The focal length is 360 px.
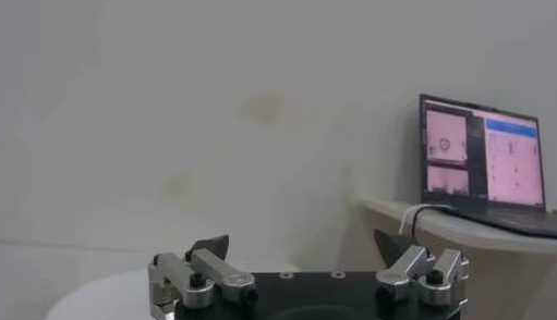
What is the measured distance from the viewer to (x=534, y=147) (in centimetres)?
85.5

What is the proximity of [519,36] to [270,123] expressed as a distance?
0.673 m

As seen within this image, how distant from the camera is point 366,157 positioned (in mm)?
806

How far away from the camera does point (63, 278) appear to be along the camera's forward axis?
21.83 inches

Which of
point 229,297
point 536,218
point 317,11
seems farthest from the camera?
point 317,11

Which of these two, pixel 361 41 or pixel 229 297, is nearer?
pixel 229 297

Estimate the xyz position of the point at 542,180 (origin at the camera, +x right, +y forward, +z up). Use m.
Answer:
(0.632, 0.842, -0.048)

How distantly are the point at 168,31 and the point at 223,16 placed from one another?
0.115 m

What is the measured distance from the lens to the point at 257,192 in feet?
2.504

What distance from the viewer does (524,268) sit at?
842 millimetres

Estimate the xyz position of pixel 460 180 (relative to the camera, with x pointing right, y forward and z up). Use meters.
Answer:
(0.395, 0.771, -0.044)

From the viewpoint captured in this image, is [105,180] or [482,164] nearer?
[105,180]

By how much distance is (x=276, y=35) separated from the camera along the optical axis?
75.8cm

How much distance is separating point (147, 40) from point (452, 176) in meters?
0.691

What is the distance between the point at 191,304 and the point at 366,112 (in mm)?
717

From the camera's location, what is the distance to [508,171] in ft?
2.674

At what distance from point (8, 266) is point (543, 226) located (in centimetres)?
83.4

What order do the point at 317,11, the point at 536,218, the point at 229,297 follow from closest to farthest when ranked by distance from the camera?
the point at 229,297, the point at 536,218, the point at 317,11

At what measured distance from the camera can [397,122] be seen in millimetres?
818

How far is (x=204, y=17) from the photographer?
729 millimetres

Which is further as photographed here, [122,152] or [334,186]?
[334,186]

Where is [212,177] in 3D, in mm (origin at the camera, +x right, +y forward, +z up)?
(-135, 745, -36)

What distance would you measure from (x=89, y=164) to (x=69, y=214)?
0.102 meters
